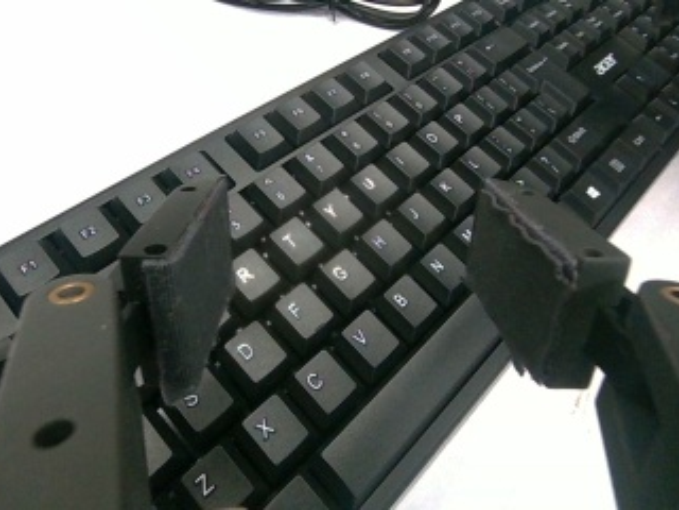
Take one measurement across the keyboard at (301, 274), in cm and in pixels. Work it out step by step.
Physical span ≈ 13.0 cm
Opposite edges: (223, 128), (411, 478)
Apparent span = sqrt((411 - 223)^2 + (478 - 128)^2) = 397 px
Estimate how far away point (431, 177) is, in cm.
17.6
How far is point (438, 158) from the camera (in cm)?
17.7
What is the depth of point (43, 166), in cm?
16.8
